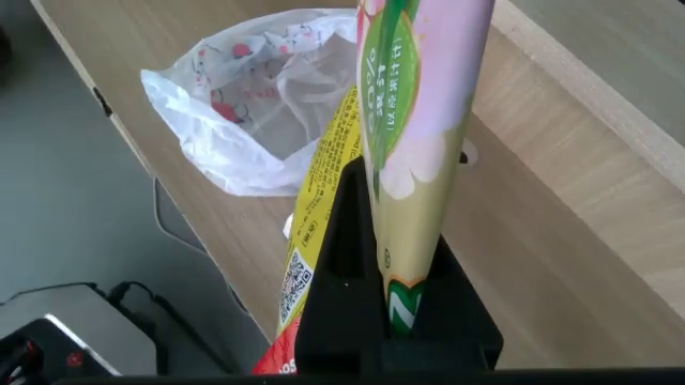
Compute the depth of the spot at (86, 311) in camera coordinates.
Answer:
85.0 cm.
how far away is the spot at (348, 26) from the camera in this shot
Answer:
47.3 cm.
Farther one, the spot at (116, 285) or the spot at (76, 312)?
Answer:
The spot at (116, 285).
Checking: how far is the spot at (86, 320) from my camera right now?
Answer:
83.9 cm.
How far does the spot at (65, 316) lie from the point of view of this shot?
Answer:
83.2 cm.
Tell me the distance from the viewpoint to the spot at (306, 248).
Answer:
12.6 cm.
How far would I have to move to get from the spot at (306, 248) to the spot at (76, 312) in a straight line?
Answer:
99.6 cm.
